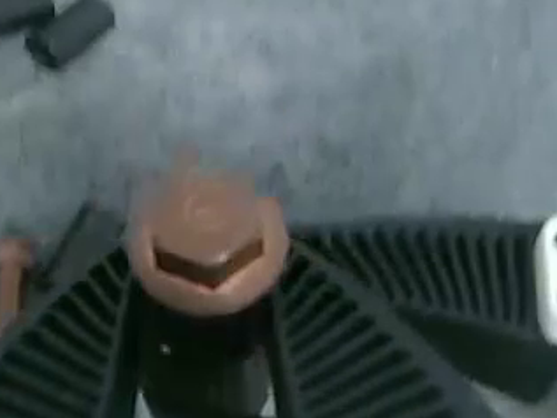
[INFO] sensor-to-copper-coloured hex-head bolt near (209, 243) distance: 110 mm
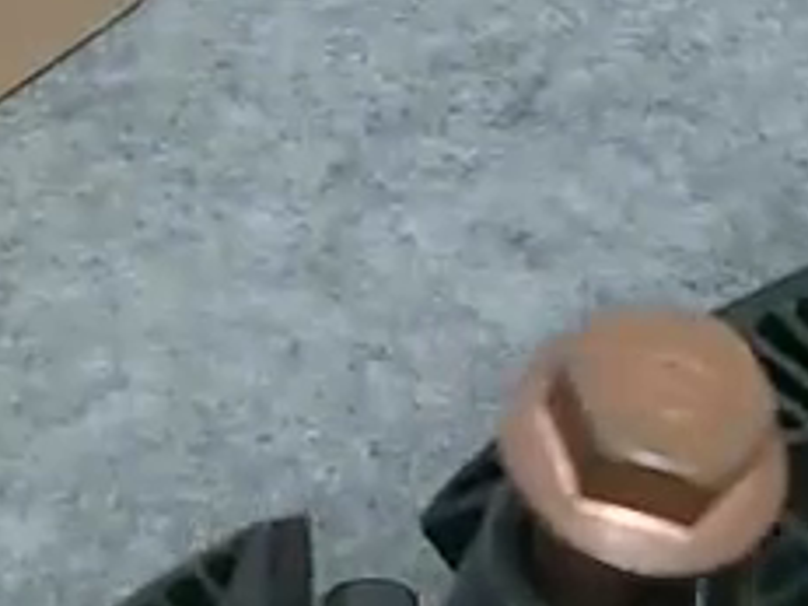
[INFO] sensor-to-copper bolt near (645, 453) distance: 111 mm
